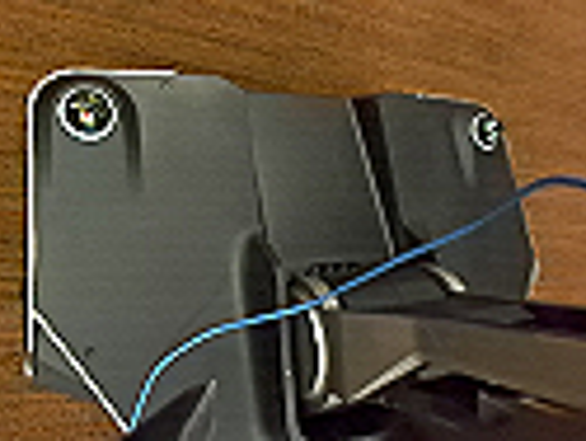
the spot at pixel (564, 377) z-depth	9 in.
the spot at pixel (161, 354) z-depth	16 in.
the spot at pixel (260, 218) z-depth	18 in.
